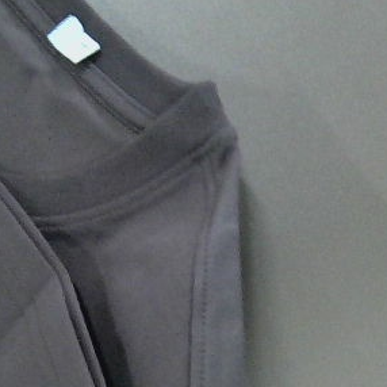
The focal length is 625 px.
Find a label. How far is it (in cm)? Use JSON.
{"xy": [70, 38], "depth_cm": 24.2}
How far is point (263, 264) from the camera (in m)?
0.240
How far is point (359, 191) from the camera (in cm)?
23.5
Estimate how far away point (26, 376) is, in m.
0.230
